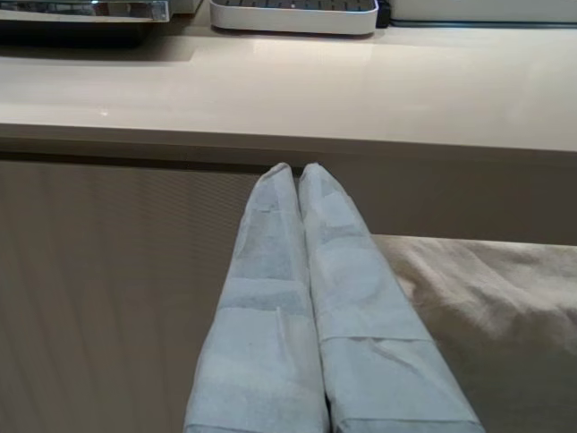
- Kindly provide the distance between pixel column 380, row 132 and pixel column 233, row 215.
A: 8.7 cm B: 14.7 cm C: 5.1 cm
- B
- Out of pixel column 403, row 132 and pixel column 400, row 12, which is closer in?
A: pixel column 403, row 132 B: pixel column 400, row 12
- A
- Compare the depth of pixel column 576, row 61 and pixel column 380, row 132. Which is farther?
A: pixel column 576, row 61 B: pixel column 380, row 132
- A
- Which is the more faraway one, pixel column 372, row 137 or pixel column 284, row 26?
A: pixel column 284, row 26 B: pixel column 372, row 137
- A
- Pixel column 233, row 215 closer than 21 cm to the lens?
A: No B: Yes
- A
- How far is pixel column 403, row 132 from pixel column 576, row 61?
A: 16.7 cm B: 26.7 cm
- B
- Estimate, in the real 3D scene, the distance from pixel column 400, row 12 to pixel column 372, row 137.
A: 27.7 cm B: 42.4 cm C: 99.1 cm D: 64.8 cm
- A
